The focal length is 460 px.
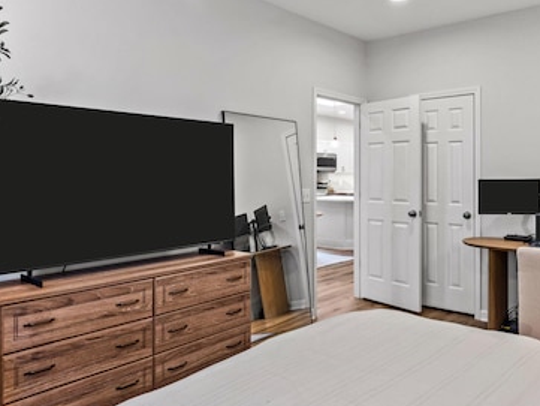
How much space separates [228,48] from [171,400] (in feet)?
9.16

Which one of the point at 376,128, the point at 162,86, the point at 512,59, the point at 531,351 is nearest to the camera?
the point at 531,351

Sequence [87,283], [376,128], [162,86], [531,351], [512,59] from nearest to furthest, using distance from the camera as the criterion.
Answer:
1. [531,351]
2. [87,283]
3. [162,86]
4. [512,59]
5. [376,128]

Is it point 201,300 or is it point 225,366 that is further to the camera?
point 201,300

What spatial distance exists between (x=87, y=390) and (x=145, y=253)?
0.81 m

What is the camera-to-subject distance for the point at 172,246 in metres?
3.08

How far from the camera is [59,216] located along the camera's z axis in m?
2.63

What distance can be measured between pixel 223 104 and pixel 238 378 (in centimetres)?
243

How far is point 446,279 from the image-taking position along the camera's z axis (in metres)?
4.36

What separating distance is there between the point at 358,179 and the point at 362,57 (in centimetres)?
135

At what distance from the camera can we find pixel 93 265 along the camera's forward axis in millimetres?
2955

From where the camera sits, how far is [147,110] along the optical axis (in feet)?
10.4

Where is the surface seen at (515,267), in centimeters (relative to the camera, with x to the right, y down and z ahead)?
(219, 58, 384)

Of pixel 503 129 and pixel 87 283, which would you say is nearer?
pixel 87 283

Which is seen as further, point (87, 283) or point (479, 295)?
point (479, 295)

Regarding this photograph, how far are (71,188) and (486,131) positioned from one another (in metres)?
3.41

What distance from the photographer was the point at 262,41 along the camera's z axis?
12.6 feet

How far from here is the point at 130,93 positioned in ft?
10.1

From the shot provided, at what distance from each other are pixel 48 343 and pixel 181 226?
102 cm

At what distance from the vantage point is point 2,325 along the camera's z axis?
7.49ft

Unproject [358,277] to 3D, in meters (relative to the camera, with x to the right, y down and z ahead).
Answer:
(0.98, 0.81, 4.97)

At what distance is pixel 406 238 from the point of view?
447 cm

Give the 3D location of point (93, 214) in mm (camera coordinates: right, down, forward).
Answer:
(-979, 58, 2762)
